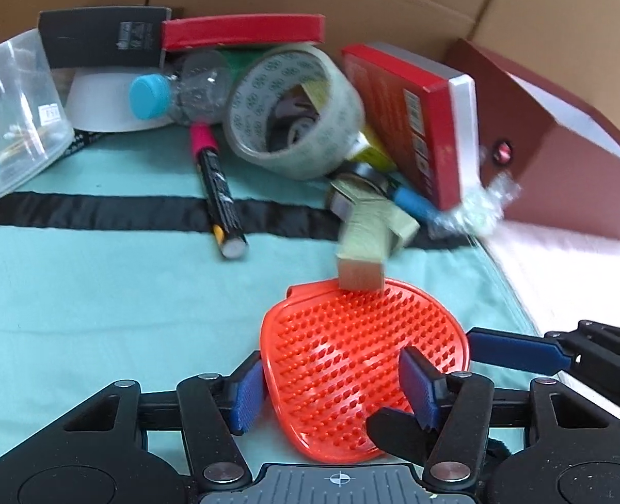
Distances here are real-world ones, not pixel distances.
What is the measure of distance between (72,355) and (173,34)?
17.7cm

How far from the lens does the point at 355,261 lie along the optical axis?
0.528ft

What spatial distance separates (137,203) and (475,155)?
22.2 centimetres

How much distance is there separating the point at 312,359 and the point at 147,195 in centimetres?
14.9

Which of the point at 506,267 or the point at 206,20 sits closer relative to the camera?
the point at 206,20

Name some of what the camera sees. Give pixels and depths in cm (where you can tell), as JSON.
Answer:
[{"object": "dark red box", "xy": [578, 165], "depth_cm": 26.1}, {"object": "orange brush", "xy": [358, 360], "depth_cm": 15.2}, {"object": "gold box", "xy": [365, 247]}, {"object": "black marker", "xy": [218, 186], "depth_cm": 22.5}, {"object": "blue-green cloth", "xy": [63, 309], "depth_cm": 15.6}]

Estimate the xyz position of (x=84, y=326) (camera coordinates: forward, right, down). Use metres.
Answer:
(0.154, -0.105, 0.033)

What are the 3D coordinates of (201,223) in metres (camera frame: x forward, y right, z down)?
(0.219, -0.064, -0.017)

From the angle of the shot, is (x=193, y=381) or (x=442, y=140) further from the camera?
(x=442, y=140)

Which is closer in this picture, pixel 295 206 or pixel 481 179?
pixel 295 206

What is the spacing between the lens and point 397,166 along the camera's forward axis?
0.30 m

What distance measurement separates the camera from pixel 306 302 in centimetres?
16.4

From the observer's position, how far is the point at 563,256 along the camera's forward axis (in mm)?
298

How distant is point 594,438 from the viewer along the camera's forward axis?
5.6 cm

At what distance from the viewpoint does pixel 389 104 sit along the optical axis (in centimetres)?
25.6

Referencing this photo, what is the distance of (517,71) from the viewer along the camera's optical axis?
0.37m

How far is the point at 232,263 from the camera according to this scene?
205 mm

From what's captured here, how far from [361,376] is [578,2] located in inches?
19.15
